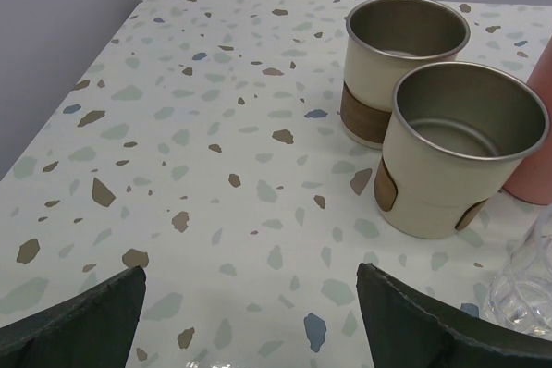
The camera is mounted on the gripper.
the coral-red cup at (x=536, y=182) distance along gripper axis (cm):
9
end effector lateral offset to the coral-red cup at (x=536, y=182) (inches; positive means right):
7
